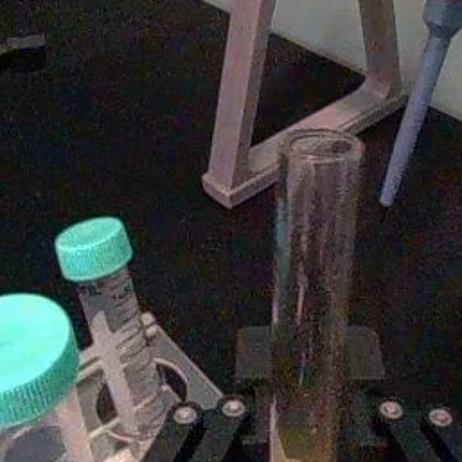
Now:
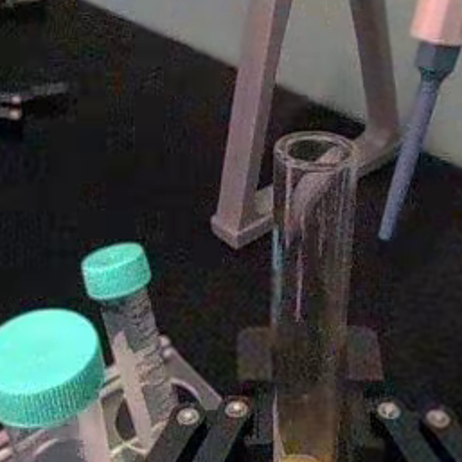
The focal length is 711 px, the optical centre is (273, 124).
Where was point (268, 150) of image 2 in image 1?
[262, 103]
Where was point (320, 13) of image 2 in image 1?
out of view
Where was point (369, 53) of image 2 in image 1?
[369, 2]
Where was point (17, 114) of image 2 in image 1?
out of view
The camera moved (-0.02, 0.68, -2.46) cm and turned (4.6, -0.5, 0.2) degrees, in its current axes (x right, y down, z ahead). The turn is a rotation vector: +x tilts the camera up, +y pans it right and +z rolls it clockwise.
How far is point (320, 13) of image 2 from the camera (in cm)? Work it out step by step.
Same point in image 1: out of view, so can't triangulate
Estimated depth: about 56.9 cm
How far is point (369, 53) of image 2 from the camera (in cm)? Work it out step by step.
Same point in image 1: (369, 2)
Lens distortion: small
Without the rotation = (369, 2) rotated by (-4.6, 0.5, -0.2) degrees = (374, 60)
Parallax in y = 60 - 53 = 7 px, too small to triangulate
Estimated depth: about 47.2 cm
